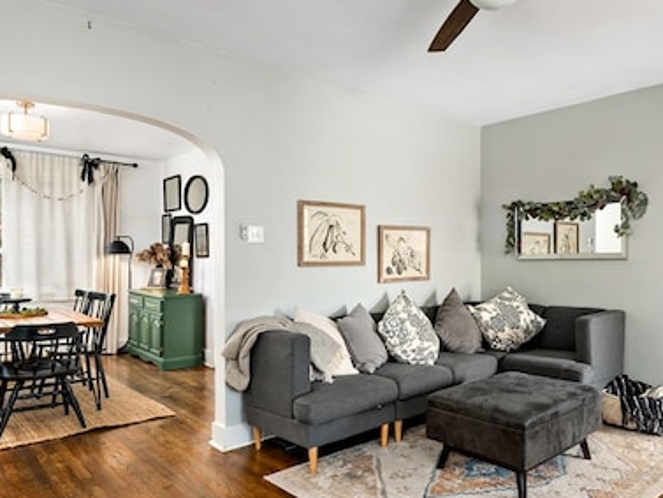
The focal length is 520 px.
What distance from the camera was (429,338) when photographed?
404 cm

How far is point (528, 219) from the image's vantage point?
4991 mm

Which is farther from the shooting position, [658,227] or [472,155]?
[472,155]

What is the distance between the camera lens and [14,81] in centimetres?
305

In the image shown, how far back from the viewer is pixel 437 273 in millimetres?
5092

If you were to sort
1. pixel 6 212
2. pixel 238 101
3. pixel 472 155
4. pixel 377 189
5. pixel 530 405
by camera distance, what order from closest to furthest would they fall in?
pixel 530 405 → pixel 238 101 → pixel 377 189 → pixel 472 155 → pixel 6 212

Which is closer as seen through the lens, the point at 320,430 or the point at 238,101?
the point at 320,430

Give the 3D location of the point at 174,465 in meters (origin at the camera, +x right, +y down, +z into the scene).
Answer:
(-0.95, 1.35, 3.38)

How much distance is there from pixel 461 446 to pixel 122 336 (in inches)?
219

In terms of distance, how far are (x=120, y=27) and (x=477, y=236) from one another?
3.74 meters

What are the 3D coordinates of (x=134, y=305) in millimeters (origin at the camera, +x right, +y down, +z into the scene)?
(-2437, 723, 6990)

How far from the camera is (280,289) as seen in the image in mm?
3994

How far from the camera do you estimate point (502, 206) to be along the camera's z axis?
17.3ft

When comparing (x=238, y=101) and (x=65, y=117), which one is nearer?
(x=238, y=101)

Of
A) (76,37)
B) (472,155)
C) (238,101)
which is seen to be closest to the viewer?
(76,37)

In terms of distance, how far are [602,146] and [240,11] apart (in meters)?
3.22

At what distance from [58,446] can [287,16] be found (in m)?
3.20

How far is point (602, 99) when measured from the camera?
4407 mm

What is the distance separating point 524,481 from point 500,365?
158 cm

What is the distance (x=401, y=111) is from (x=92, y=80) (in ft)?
8.50

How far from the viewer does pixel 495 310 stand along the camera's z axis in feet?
14.8

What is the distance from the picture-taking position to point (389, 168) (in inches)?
187

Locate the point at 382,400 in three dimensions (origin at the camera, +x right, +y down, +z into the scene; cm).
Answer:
(35, 100, 339)
